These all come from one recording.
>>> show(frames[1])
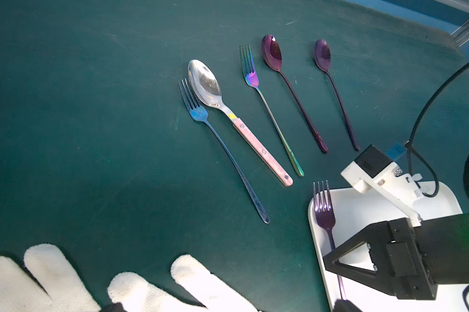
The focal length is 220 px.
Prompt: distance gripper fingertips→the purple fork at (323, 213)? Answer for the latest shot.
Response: 23.7 cm away.

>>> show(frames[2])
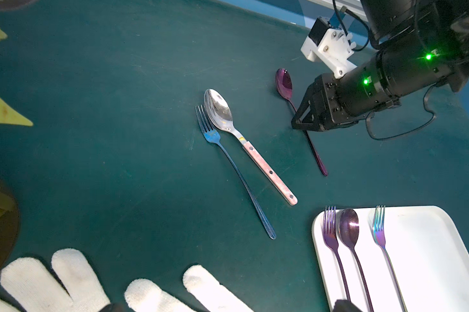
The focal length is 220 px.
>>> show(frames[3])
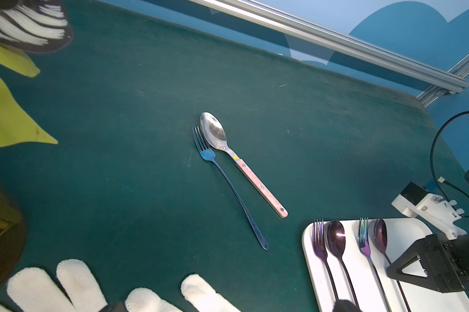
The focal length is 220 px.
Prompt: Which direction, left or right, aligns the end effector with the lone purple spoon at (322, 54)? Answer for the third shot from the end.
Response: Pretty sure it's right.

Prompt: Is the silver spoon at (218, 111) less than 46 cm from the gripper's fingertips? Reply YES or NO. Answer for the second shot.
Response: YES

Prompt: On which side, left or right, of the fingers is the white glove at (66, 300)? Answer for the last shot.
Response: Left, as far as I can tell.

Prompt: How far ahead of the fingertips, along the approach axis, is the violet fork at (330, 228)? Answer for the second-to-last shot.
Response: Approx. 18.9 cm.

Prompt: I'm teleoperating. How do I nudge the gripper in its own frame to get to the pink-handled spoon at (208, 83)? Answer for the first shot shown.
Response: Roughly 2.9 cm to the left, 6.3 cm up and 25.6 cm forward.

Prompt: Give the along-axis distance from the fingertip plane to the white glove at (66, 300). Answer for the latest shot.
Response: Around 7.8 cm to go.

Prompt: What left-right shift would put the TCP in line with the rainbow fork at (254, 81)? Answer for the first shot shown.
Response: Just about 3.9 cm to the right.

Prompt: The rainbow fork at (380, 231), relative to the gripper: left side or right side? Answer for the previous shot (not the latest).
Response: Hmm, right.

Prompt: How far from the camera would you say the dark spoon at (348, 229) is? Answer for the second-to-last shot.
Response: Somewhere near 31.4 cm.

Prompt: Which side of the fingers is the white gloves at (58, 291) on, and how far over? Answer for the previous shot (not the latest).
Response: 16.4 cm to the left, more or less.

